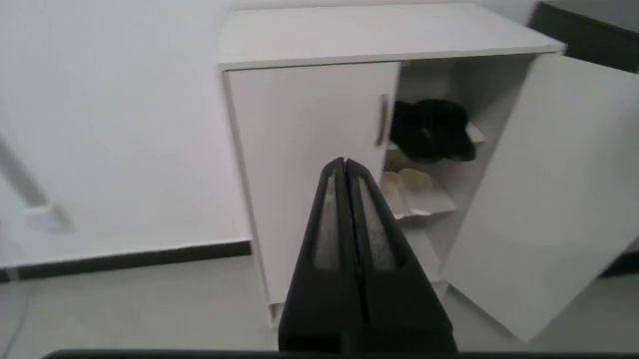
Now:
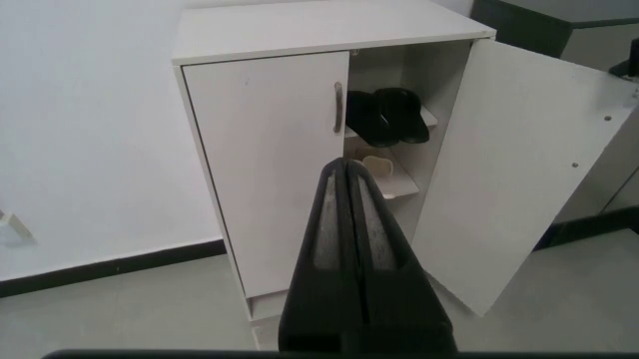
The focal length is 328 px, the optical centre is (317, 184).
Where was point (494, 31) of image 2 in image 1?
[563, 45]
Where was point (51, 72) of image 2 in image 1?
[100, 68]
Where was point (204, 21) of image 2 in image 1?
[250, 24]
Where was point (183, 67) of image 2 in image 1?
[227, 71]
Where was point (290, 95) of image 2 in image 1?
[333, 104]
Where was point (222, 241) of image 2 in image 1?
[249, 242]
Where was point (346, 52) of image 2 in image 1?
[396, 63]
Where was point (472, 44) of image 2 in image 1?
[534, 58]
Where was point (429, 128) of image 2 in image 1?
[476, 145]
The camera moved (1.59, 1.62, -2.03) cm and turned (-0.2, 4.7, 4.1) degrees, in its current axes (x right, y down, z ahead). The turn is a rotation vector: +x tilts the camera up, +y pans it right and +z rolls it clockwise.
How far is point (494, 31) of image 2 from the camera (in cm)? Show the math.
Same point in image 1: (563, 45)
Lens distortion: small
Corrected for the turn = (563, 45) rotated by (0.2, -4.7, -4.1) degrees = (514, 36)
Disparity in x = 514 - 494 = 20 px
Pixels from centre = 514 - 317 = 197 px
Depth = (focal length · move right - pixels from centre · move ahead) / disparity = (328 · 1.59 - 197 · (-2.03)) / 20 = (521.52 - (-399.91)) / 20 = 921.43 / 20 = 46.1 cm
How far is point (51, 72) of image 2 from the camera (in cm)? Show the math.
Same point in image 1: (100, 68)
Lens distortion: small
Corrected for the turn = (100, 68) rotated by (0.2, -4.7, -4.1) degrees = (50, 77)
Disparity in y = 77 - 72 = 5 px, too small to triangulate
Depth by eye ≈ 57.5 cm
